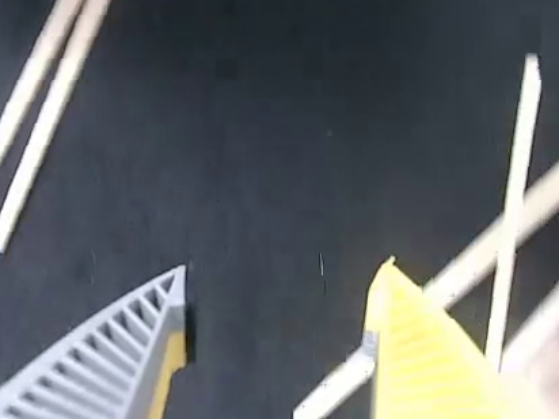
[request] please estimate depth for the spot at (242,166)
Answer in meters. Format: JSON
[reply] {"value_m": 0.304}
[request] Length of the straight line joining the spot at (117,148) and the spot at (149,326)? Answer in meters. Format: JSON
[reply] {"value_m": 0.215}
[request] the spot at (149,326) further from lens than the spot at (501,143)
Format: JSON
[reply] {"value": false}
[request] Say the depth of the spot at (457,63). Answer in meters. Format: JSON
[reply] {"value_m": 0.305}
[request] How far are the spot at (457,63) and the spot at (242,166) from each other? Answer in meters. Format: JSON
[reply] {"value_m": 0.117}
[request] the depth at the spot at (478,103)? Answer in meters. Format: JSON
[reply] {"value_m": 0.300}
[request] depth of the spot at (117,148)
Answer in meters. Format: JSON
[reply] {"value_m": 0.312}
